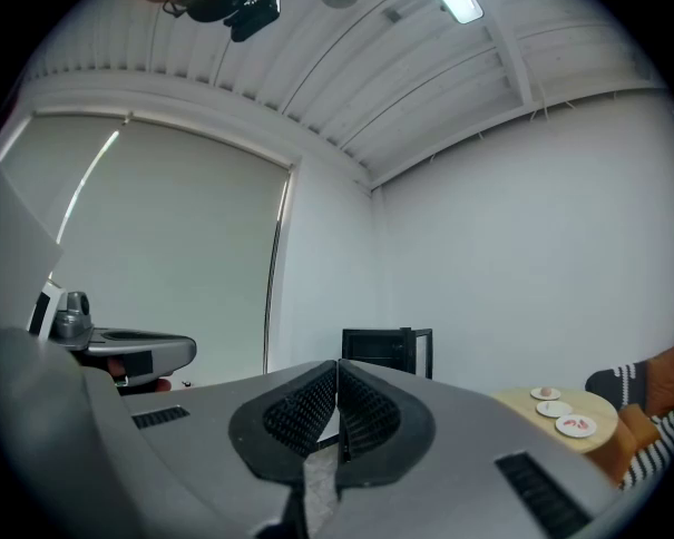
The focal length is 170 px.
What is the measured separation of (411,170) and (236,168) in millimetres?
1902

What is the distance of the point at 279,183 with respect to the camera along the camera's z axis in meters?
1.521

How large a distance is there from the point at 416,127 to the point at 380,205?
3.217ft

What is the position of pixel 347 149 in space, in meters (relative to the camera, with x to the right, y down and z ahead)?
(0.121, -1.412, 1.753)

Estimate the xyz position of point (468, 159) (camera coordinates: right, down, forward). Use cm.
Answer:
(131.8, -111.3, 127.3)

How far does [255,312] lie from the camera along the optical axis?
1221 mm

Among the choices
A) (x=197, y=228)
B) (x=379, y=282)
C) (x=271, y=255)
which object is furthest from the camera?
(x=379, y=282)

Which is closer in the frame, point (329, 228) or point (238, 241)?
point (238, 241)

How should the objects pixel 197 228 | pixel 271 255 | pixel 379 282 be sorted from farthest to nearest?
pixel 379 282 > pixel 271 255 > pixel 197 228

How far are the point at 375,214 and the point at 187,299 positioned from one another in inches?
81.96

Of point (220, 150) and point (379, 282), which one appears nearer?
point (220, 150)

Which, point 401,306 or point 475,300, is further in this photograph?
point 401,306

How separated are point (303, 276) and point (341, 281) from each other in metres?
0.390

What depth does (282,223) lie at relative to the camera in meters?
1.425

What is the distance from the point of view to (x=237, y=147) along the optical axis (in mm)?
1254

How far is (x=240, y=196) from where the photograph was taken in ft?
4.137

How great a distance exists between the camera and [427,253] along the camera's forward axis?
5.007ft

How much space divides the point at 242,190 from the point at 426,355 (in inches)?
77.17

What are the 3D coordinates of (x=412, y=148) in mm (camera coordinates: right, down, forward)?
(847, -1358, 1573)

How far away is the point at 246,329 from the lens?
115.1cm

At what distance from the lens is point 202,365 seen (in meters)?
0.884

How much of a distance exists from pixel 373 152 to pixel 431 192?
0.826 metres

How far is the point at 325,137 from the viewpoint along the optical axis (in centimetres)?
160.0
